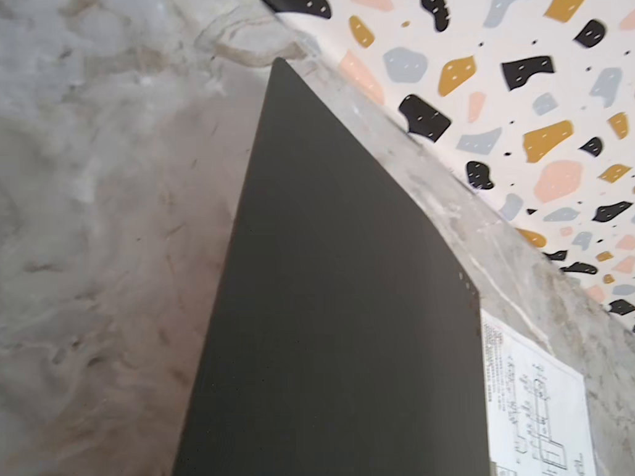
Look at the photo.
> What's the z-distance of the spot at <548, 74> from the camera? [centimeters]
36.5 centimeters
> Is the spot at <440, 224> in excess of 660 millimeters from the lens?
no
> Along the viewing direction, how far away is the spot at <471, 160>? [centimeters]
44.6 centimeters
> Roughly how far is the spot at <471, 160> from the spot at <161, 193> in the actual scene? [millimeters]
343 millimeters
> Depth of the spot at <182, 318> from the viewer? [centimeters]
19.1 centimeters
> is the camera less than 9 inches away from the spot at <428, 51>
no
